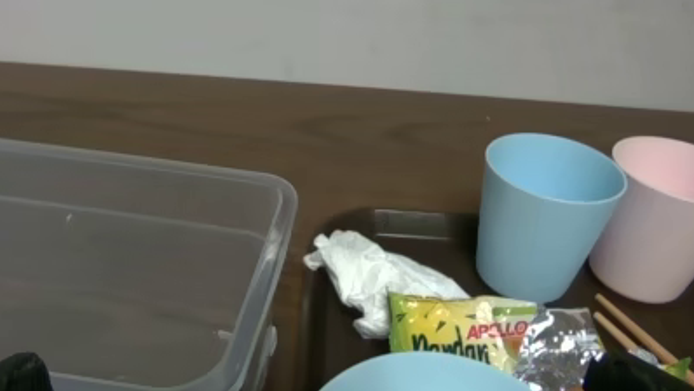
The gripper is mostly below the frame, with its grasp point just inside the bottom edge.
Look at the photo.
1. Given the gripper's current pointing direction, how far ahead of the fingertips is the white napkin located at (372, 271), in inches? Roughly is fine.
8 inches
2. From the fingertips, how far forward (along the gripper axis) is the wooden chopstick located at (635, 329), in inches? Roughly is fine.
7 inches
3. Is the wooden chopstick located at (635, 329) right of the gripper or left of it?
right
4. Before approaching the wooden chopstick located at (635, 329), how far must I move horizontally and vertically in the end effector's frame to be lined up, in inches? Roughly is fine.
right by 7 inches and down by 6 inches
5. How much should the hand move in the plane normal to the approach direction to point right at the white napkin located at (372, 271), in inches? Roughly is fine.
right by 1 inch and down by 4 inches
